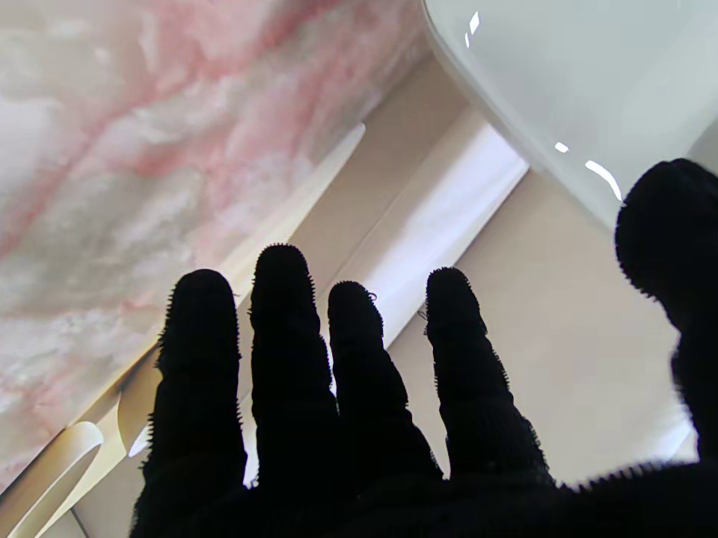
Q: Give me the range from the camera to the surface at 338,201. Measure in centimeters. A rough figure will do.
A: 39 centimeters.
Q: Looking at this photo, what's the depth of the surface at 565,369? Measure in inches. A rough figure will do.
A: 13 inches.
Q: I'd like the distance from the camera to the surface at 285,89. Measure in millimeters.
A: 293 millimeters.
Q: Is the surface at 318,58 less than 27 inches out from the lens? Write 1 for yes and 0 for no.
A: 1
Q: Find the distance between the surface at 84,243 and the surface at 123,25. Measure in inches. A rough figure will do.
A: 6 inches.
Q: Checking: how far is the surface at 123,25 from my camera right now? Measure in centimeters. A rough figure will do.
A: 19 centimeters.
